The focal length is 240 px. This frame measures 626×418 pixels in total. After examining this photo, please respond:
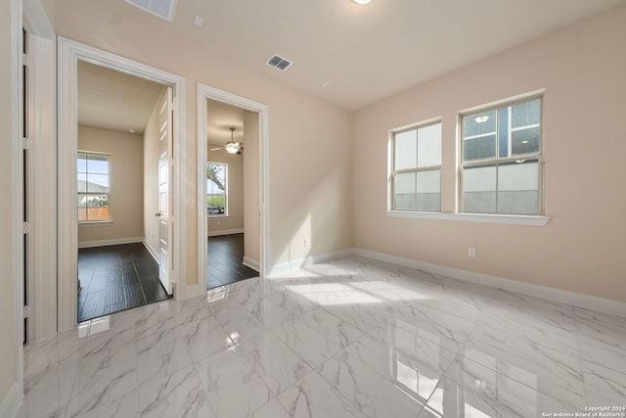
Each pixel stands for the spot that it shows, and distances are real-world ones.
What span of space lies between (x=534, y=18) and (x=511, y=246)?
247cm

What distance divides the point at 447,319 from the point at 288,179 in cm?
274

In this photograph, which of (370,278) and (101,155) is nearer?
(370,278)

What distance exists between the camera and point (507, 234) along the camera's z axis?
2.97 m

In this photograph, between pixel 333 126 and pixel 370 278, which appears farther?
pixel 333 126

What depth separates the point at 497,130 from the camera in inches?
123

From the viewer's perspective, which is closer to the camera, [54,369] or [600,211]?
[54,369]

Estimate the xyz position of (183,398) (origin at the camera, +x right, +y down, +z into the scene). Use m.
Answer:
(-0.74, 1.09, 1.36)

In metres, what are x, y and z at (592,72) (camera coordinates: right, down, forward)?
(2.85, -1.39, 2.41)

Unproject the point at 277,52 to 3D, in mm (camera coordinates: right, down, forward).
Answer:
(-449, -1968, 2969)

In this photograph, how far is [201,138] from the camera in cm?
282

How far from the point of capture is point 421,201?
390 cm

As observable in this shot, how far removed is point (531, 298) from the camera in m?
2.72

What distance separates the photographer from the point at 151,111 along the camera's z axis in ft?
16.0

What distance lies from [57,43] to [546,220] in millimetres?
5087

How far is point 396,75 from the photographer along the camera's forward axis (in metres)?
3.48

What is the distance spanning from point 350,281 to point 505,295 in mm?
1831

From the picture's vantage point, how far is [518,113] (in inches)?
117

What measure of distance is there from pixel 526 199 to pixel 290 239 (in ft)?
10.5

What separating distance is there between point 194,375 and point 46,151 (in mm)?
2131

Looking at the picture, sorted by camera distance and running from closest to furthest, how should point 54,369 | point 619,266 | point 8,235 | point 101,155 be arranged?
point 8,235 < point 54,369 < point 619,266 < point 101,155

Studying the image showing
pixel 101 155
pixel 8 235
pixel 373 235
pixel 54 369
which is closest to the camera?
pixel 8 235

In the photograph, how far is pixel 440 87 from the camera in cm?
350
